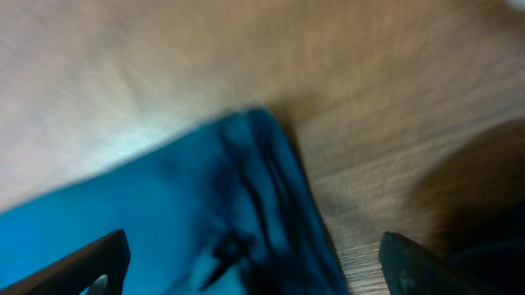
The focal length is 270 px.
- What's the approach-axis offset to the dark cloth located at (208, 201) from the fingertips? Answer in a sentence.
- It's 4.8 cm.
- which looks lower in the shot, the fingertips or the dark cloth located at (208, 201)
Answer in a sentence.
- The fingertips are lower in the shot.
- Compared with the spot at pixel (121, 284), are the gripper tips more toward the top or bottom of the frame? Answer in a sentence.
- The gripper tips are closer to the top edge than the spot at pixel (121, 284).
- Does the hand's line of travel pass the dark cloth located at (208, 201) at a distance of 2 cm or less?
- Nope
